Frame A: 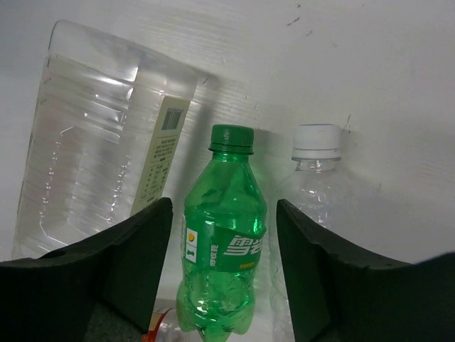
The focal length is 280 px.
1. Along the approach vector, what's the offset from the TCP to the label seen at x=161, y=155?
In the pointing direction, the distance still to close between the jaws and the label seen at x=161, y=155 is 5.2 centimetres.
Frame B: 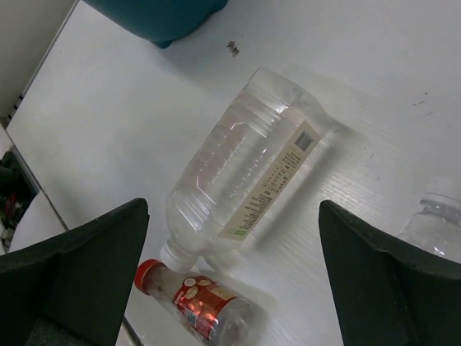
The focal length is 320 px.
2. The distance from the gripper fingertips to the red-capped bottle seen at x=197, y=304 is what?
From the fingertips, the distance to the red-capped bottle seen at x=197, y=304 comes to 20.3 centimetres.
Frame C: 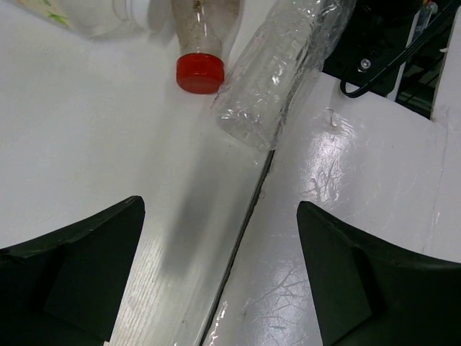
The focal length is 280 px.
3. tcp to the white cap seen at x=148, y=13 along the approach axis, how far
The gripper's remaining advance to be level with the white cap seen at x=148, y=13 is 15.1 centimetres.
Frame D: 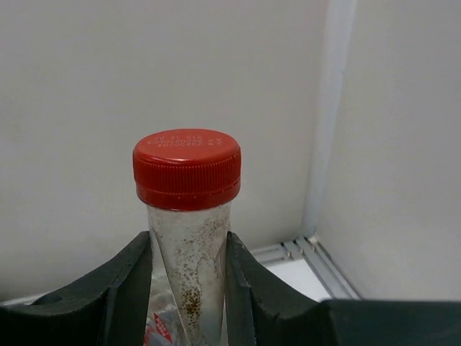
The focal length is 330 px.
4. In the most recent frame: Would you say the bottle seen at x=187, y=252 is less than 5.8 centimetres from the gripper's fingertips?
Yes
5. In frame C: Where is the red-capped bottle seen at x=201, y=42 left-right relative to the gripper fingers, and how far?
To be in line with the red-capped bottle seen at x=201, y=42, the fingertips should slide 1.8 centimetres left.
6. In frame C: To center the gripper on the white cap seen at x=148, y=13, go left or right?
Relative to the end effector, the white cap seen at x=148, y=13 falls on the left.
